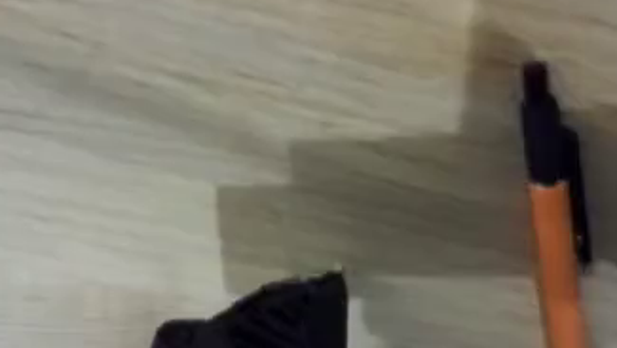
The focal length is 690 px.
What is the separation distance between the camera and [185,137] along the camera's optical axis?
196mm

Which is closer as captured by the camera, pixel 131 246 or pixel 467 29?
pixel 467 29

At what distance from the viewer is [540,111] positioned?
0.18m

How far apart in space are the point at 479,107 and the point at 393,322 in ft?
0.25

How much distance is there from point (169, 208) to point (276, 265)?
0.04 m

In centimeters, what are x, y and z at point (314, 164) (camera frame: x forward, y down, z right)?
(19.6, -0.2, 0.2)

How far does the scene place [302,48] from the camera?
0.600 feet

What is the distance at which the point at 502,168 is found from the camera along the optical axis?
0.634ft

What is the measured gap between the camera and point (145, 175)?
7.93 inches

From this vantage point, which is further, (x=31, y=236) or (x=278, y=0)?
(x=31, y=236)

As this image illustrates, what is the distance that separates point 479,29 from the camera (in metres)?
0.18

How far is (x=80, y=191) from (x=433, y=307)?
0.11 m

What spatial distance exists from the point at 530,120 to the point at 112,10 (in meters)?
0.11

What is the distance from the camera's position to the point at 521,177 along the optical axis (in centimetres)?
19.4

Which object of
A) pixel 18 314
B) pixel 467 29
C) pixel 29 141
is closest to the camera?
pixel 467 29

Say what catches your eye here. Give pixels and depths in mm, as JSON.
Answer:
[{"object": "orange pen", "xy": [557, 282], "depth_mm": 199}]

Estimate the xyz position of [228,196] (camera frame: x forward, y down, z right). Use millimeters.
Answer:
(203, 7, -23)

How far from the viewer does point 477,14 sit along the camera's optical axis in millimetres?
176
